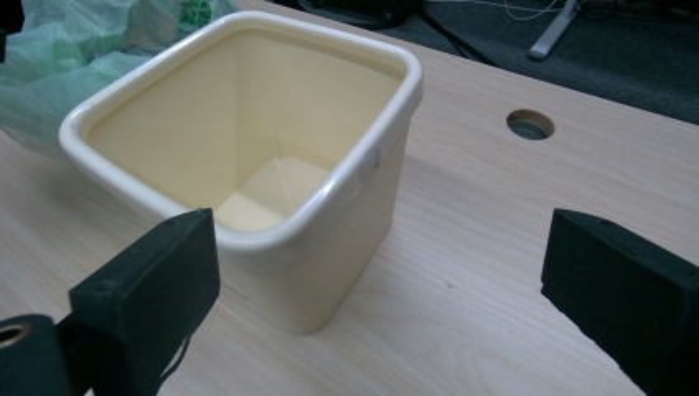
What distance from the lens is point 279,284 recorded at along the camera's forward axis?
18.6 centimetres

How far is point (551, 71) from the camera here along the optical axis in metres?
1.457

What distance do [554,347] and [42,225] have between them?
1.459ft

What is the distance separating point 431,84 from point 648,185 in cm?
24.1

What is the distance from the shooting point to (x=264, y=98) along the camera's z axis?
0.980 ft

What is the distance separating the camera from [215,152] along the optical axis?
0.294 m

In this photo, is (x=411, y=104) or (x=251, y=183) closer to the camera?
(x=411, y=104)

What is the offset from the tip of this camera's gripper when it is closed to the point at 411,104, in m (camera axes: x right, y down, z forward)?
(0.026, -0.061, 0.087)

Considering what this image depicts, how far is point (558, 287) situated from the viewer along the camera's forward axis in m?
0.087

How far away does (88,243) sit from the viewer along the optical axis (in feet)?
1.039

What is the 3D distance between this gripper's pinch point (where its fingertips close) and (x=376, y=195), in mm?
117

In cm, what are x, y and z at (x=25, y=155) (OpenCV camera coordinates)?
(-35.1, -4.7, 38.6)

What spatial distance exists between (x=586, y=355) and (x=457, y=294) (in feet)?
0.303

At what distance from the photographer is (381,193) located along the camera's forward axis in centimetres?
23.7

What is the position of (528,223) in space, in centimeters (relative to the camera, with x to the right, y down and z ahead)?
(15.7, 2.1, 31.0)

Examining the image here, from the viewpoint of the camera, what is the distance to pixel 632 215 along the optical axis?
0.310m

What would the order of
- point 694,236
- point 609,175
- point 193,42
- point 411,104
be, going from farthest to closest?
point 609,175, point 694,236, point 193,42, point 411,104

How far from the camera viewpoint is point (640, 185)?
1.078 feet

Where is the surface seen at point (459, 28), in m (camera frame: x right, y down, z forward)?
(0.526, -0.804, 1.683)

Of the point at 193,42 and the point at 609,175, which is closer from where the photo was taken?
the point at 193,42

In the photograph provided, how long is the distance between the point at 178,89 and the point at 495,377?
287 millimetres

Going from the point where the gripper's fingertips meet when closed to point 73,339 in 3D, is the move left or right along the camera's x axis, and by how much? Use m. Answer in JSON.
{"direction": "left", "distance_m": 0.052}

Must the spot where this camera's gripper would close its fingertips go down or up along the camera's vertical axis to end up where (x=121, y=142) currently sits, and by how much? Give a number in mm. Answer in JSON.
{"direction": "up", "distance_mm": 42}

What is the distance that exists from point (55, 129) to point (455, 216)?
0.331m

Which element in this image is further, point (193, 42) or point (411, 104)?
point (193, 42)

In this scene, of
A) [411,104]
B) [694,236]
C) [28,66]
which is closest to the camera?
[411,104]

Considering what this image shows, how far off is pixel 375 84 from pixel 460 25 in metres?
1.729
